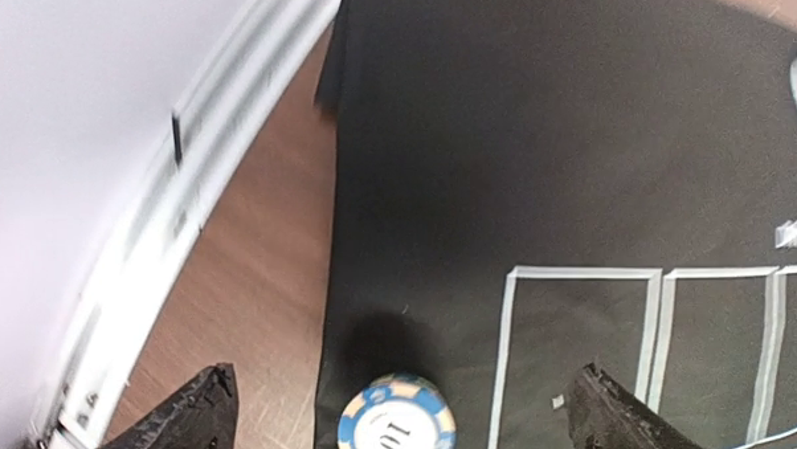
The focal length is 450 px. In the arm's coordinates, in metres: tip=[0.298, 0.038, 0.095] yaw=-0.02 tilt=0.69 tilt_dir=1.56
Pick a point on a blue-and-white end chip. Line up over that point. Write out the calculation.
Blue-and-white end chip: at (399, 425)
Spot straight below the gripper: (405, 348)
Offset right in the image ≈ -0.002 m
Offset up in the image ≈ -0.023 m
Image right, in the arm's axes = (cos(yaw), sin(yaw)) = (cos(-0.02), sin(-0.02)) = (1.000, -0.020)
Image up, in the arm's axes = (-sin(yaw), cos(yaw)) = (0.020, 1.000)
Move = offset right * image right + offset up * image up = -0.002 * (1.000, -0.020) + (-0.023) * (0.020, 1.000) = (-0.002, -0.023) m
Target = tip + move = (0.298, 0.038) + (-0.002, -0.023) = (0.296, 0.015) m
Length of the move = sqrt((-0.002)^2 + (-0.023)^2) = 0.023 m
Lined up before the move (within 0.02 m)? 0.023 >= 0.02, so no
